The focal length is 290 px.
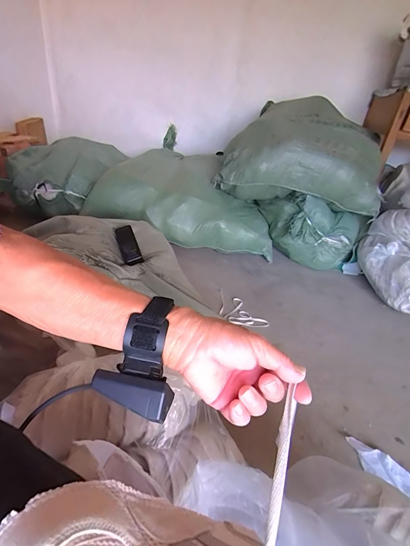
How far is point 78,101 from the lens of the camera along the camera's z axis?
2108mm

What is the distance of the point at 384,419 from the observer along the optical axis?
0.738 m

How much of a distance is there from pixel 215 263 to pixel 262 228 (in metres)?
0.296

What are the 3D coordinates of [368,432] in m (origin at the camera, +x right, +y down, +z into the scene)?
(0.399, 0.391, 0.705)

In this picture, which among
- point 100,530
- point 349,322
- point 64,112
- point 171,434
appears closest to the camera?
point 100,530

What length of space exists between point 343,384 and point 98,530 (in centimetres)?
80.2

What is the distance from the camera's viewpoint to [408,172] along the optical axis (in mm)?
1343

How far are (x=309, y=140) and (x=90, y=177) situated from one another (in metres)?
1.087

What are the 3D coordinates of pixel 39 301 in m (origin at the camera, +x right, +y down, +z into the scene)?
(-0.141, 0.025, 0.247)

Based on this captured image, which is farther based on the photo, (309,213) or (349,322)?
(309,213)

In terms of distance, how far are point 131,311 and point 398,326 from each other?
116.3cm

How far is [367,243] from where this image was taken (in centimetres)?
133.2

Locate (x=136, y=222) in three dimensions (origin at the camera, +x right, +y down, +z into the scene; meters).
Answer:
(-0.230, -0.169, 0.970)

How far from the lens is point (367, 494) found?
0.422m

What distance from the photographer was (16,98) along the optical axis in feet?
6.633

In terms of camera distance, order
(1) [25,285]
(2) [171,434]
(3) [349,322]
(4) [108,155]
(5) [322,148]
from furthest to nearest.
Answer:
1. (4) [108,155]
2. (5) [322,148]
3. (3) [349,322]
4. (2) [171,434]
5. (1) [25,285]

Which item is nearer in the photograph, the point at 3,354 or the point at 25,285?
the point at 25,285

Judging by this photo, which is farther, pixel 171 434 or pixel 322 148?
pixel 322 148

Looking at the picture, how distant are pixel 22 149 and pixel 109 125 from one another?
829 millimetres

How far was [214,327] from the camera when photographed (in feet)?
0.850

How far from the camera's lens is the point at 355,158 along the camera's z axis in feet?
3.947

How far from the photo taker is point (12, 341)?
2.458 ft

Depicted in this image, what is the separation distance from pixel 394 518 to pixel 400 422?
42.9 centimetres
